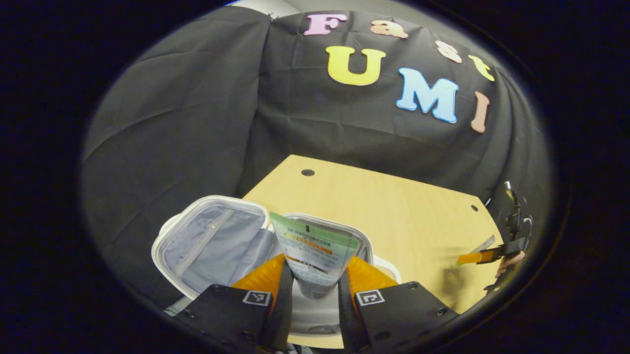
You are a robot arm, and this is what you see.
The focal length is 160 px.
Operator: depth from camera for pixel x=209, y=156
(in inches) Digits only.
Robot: 33.0
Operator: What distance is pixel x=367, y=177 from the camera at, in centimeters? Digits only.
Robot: 74.8
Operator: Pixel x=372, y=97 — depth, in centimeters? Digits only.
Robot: 81.9
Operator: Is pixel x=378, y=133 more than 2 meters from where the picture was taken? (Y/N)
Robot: N
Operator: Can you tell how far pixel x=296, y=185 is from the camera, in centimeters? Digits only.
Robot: 64.1
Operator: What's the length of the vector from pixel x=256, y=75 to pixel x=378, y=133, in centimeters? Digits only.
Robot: 107.8
